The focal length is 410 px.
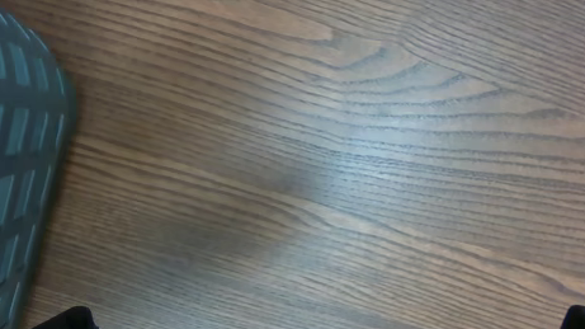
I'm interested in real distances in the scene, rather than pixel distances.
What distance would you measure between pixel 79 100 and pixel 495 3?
30.5 centimetres

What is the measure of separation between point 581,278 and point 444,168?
0.148 metres

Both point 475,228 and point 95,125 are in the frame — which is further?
point 475,228

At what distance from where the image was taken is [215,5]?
0.954 ft

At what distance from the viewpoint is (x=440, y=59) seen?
303 mm

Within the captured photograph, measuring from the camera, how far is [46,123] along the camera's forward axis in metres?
0.229

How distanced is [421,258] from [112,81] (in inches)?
10.15

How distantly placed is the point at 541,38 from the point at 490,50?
0.041 metres

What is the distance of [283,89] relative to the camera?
0.297 metres

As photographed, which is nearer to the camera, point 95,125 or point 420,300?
point 95,125

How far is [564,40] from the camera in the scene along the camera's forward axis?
12.10 inches

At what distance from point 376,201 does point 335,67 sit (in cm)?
10.1

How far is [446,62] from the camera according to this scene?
0.303m

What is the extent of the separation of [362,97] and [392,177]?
0.063m

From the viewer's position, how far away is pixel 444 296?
1.025 ft

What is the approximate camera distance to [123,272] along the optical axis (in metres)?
0.296

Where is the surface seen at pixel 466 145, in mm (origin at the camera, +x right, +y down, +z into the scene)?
(131, -14, 307)

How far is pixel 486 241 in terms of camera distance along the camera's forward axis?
312 mm

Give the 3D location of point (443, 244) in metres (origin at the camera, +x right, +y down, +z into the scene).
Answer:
(0.116, 0.061, 0.310)

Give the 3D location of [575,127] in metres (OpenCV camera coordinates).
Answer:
(0.218, -0.028, 0.312)
